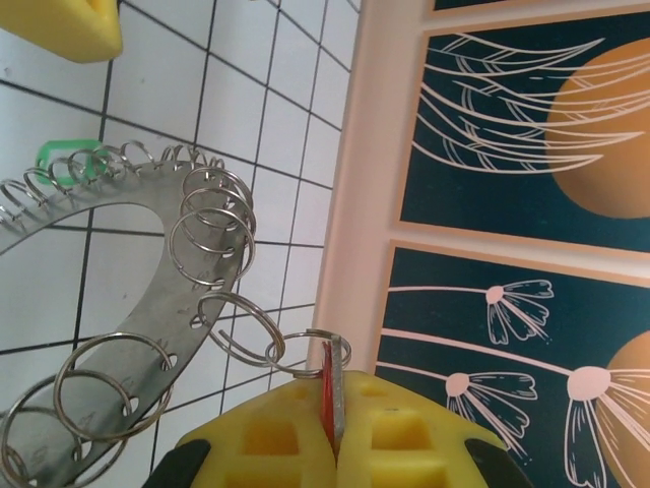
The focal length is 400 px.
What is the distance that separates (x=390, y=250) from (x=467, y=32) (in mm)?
365

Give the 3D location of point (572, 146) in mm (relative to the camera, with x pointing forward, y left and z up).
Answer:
(548, -342, 140)

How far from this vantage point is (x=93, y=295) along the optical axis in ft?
1.18

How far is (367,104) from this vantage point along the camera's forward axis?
0.71 meters

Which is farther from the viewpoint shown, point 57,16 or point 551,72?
point 551,72

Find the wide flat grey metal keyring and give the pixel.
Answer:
(179, 294)

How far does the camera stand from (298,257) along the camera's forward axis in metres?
0.63

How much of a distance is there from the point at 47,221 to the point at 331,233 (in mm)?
455

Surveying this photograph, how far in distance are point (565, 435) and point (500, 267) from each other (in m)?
0.24

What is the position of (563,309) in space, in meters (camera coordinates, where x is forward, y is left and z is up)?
(0.546, -0.327, -0.084)

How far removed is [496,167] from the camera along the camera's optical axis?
1.959 feet

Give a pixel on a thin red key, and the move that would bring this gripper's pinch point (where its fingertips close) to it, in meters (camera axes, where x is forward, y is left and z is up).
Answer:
(330, 381), offset (-0.012, 0.001, 0.007)

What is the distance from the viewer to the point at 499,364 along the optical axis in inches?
23.01

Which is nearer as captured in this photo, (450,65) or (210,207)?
(210,207)

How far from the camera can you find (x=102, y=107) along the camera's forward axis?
13.40 inches

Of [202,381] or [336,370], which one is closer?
[336,370]

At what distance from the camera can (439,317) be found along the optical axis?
2.068ft

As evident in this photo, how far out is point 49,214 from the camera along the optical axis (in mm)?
312

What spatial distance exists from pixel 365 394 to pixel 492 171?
59.2cm
